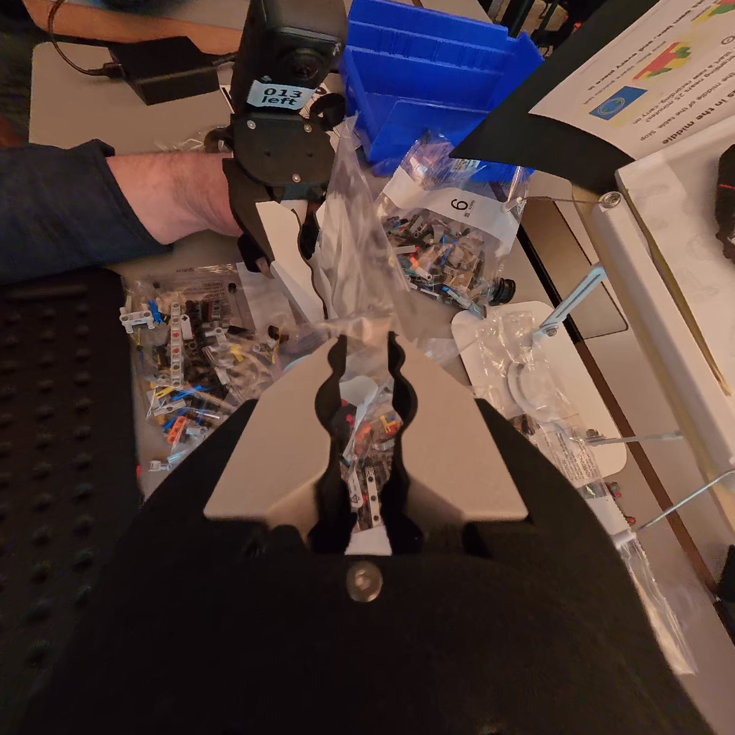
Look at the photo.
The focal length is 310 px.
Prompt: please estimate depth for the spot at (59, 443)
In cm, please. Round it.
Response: Maybe 23cm.

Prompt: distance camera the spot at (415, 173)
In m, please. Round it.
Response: The spot at (415, 173) sits about 0.39m away.

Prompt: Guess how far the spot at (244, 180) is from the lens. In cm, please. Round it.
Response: Around 21cm.

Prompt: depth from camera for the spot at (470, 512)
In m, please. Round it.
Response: I'd say 0.06m.

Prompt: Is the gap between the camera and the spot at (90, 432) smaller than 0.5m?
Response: yes

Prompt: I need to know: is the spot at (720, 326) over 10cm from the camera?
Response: yes

